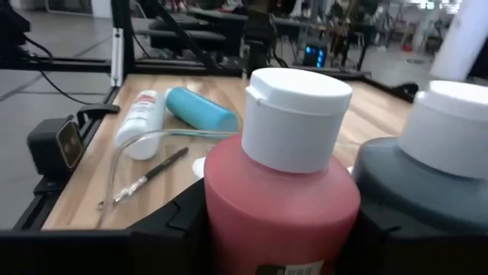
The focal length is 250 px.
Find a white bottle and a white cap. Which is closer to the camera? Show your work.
White bottle: pixel (145, 118), depth ≈ 30.4 cm
White cap: pixel (299, 99), depth ≈ 5.8 cm
Depths: 5.8 < 30.4
Closer to the camera: white cap
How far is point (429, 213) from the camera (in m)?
0.071
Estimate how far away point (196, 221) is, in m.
0.065
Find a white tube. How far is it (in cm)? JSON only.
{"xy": [467, 35], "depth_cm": 496.5}
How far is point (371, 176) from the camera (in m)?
0.086
